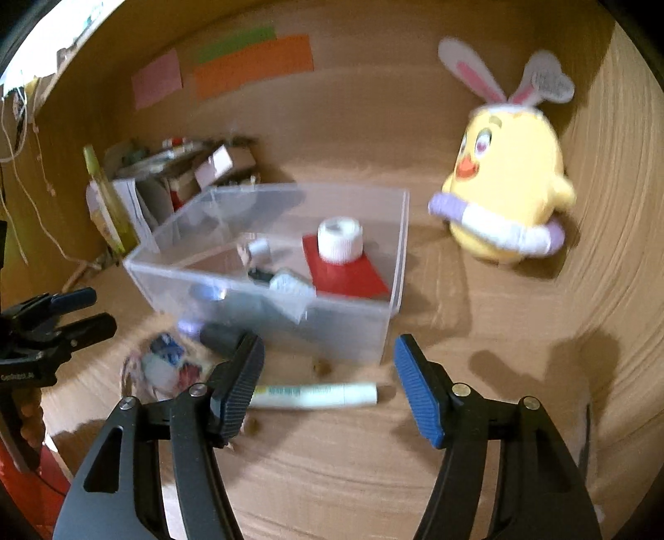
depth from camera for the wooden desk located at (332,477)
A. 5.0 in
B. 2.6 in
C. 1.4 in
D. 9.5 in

A

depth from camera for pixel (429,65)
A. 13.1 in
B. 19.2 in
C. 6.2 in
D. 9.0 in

D

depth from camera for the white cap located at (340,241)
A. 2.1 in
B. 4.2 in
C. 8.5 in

C

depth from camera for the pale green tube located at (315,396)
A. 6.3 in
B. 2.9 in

A

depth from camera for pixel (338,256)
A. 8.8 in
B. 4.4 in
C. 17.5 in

A

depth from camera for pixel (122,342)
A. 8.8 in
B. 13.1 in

A

